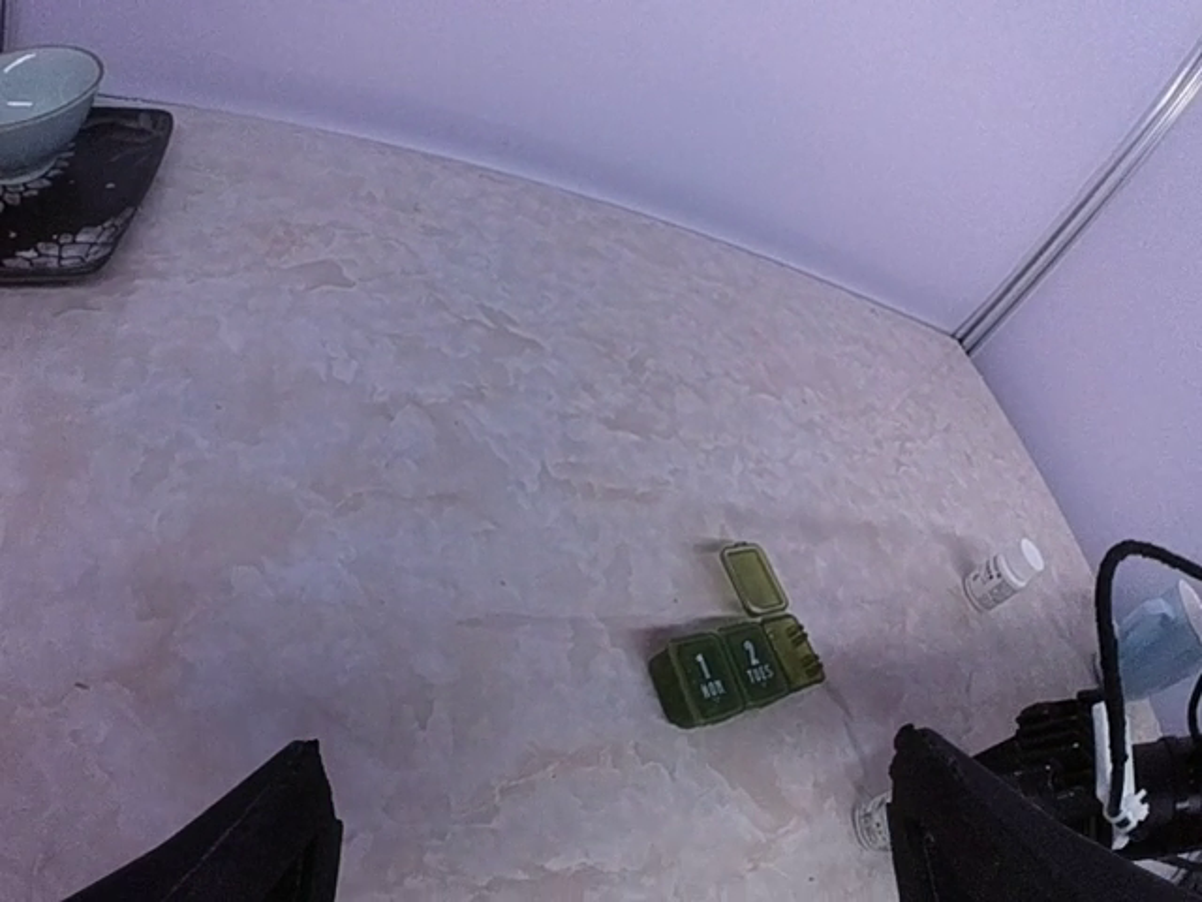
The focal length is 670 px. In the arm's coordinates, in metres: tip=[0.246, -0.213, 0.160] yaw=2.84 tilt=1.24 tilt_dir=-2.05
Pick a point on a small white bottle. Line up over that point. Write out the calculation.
Small white bottle: pixel (1011, 568)
Going straight down, the gripper lands at: (417, 866)
Offset right in the image ≈ 0.386 m
Offset up in the image ≈ 0.191 m
Image right, in the arm's axes = (cos(yaw), sin(yaw)) = (cos(2.84), sin(2.84)) = (-0.955, 0.297)
Image up, in the arm's axes = (-sin(yaw), cos(yaw)) = (-0.297, -0.955)
Move = offset right · image right + offset up · image up = 0.386 · (-0.955, 0.297) + 0.191 · (-0.297, -0.955) = (-0.425, -0.068) m
New position = tip + move = (0.246, -0.213) + (-0.425, -0.068) = (-0.179, -0.281) m
Length of the move = √((-0.425)² + (-0.068)²) = 0.430 m
Lined up already (within 0.02 m)? 0.430 ≥ 0.02, so no
